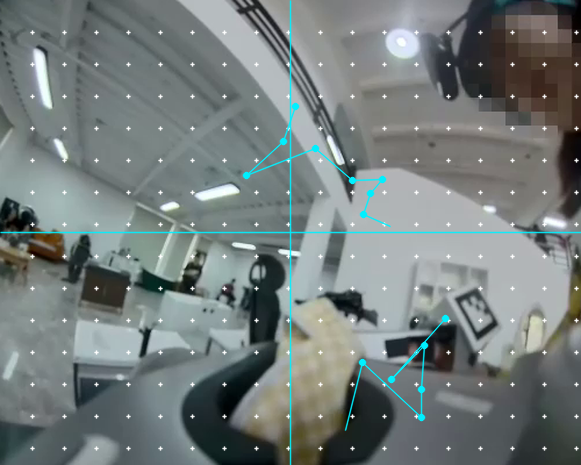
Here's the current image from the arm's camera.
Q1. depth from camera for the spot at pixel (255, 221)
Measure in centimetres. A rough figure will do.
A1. roughly 455 centimetres

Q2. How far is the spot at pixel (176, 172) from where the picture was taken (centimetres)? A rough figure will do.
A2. roughly 307 centimetres

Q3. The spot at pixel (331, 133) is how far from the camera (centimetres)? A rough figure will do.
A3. roughly 278 centimetres

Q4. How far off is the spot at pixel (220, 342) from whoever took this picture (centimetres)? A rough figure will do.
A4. roughly 123 centimetres

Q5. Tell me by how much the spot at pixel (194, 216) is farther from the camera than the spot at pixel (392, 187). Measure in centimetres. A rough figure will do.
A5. roughly 186 centimetres

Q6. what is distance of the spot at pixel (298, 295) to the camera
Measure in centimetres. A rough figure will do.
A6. roughly 187 centimetres

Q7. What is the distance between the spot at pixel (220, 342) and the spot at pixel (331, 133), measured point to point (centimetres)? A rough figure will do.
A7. roughly 329 centimetres

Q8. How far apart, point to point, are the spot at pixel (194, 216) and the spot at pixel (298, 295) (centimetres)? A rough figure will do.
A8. roughly 433 centimetres

